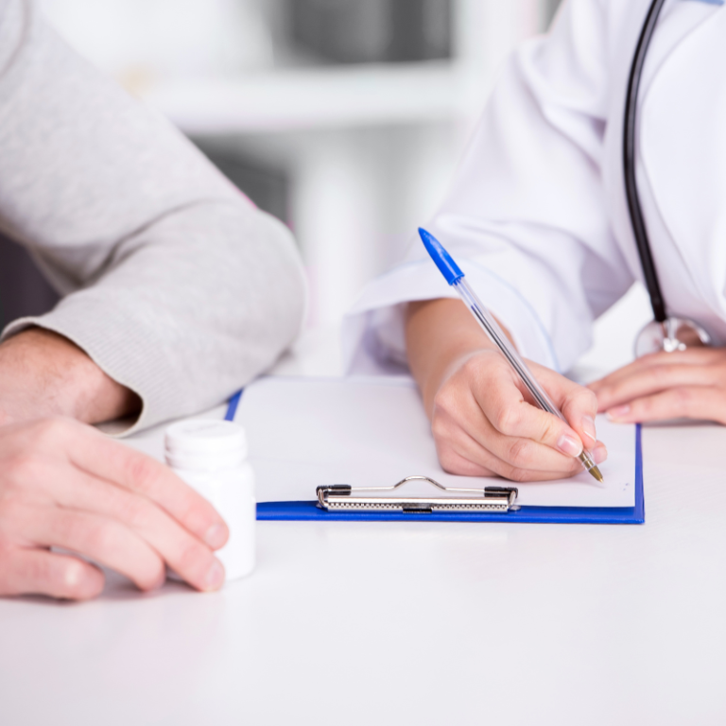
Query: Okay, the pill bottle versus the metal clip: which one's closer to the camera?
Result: pill bottle
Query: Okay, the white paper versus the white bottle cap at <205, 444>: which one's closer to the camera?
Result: white bottle cap
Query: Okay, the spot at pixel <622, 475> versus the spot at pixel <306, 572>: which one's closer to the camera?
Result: spot at pixel <306, 572>
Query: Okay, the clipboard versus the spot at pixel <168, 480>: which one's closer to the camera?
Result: spot at pixel <168, 480>
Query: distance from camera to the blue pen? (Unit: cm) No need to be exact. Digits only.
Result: 64
